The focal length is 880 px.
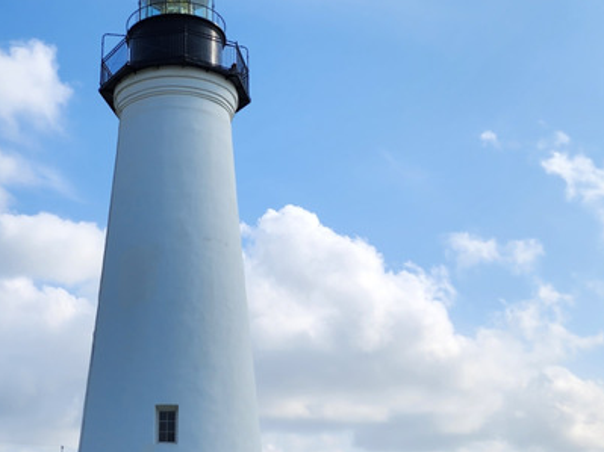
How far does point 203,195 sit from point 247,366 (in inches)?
168

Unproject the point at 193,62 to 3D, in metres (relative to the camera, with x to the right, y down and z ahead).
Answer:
(-2.75, -4.11, 21.96)

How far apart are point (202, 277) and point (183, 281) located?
481 millimetres

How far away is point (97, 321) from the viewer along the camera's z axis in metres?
20.6

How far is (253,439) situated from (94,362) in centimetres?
412

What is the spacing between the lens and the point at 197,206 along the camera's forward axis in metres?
21.1

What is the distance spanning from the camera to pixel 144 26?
22.8 meters

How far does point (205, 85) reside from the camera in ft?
73.1

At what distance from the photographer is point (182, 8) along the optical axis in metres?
23.4

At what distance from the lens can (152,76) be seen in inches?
869

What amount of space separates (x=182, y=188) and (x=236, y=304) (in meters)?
3.11

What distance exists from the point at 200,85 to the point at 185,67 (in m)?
0.60

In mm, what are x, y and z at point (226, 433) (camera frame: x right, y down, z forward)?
(-1676, 4586, 19194)

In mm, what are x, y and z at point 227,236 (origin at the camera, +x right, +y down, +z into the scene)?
(-1832, 255, 21448)

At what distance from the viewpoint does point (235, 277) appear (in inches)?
836

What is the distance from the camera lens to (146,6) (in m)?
23.7

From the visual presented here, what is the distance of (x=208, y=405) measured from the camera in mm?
19162
